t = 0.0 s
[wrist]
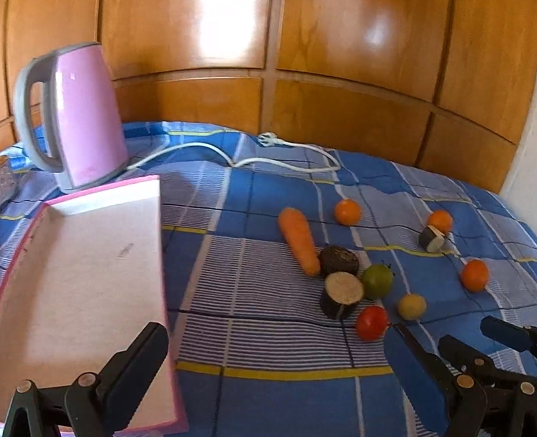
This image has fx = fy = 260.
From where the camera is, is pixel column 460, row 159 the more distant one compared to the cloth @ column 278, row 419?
yes
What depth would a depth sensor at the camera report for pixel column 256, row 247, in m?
approx. 0.269 m
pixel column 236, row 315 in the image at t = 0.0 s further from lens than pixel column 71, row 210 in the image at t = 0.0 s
no
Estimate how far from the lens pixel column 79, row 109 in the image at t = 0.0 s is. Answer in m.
approx. 0.280 m
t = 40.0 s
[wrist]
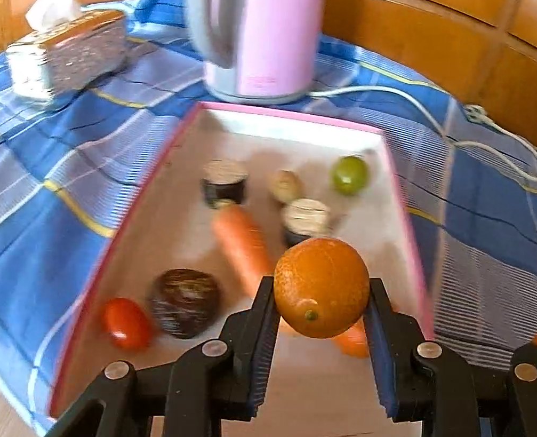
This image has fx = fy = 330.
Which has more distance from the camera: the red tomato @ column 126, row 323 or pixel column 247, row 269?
pixel column 247, row 269
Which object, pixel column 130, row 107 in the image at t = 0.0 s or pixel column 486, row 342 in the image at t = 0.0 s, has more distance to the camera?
pixel column 130, row 107 in the image at t = 0.0 s
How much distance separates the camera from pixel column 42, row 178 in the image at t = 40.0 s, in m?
approx. 0.258 m
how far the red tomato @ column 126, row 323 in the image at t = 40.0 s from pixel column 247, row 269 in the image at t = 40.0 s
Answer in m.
approx. 0.076 m
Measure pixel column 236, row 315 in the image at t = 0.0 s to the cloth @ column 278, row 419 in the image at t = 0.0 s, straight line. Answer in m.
approx. 0.088 m
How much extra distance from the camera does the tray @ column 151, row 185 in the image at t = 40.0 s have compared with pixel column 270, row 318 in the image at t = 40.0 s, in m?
approx. 0.133 m
